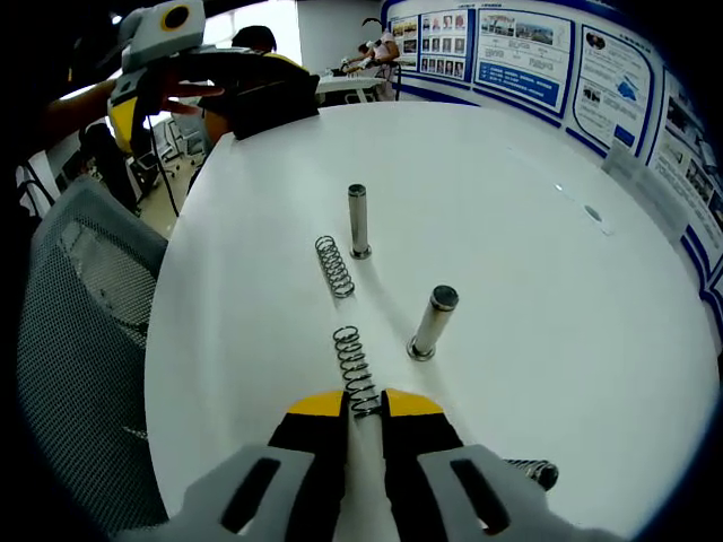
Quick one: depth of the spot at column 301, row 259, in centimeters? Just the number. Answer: 18.6
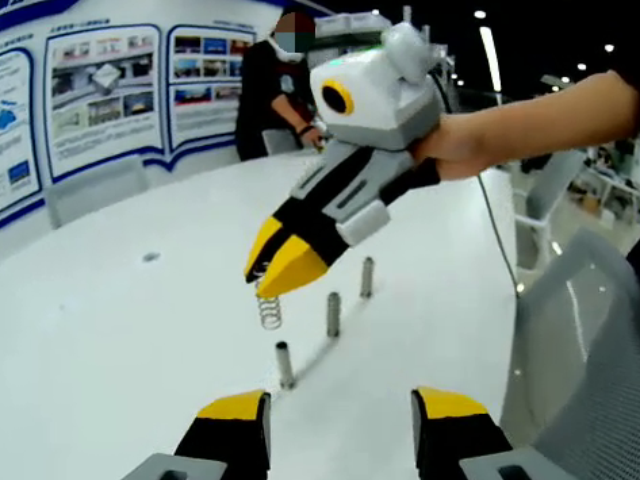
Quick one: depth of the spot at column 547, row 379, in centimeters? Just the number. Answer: 22.6
